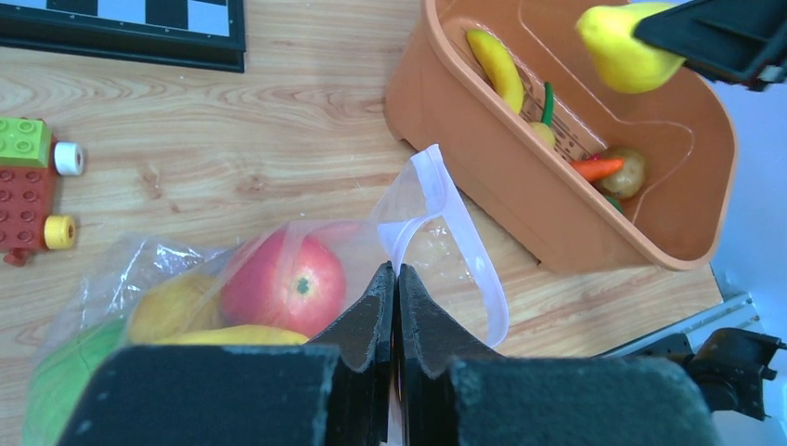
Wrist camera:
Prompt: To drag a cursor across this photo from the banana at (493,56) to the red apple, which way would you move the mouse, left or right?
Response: left

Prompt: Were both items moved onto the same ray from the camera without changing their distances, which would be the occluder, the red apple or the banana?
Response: the red apple

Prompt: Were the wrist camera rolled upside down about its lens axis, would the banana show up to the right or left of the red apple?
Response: left

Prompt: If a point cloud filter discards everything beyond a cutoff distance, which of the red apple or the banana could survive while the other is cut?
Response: the red apple

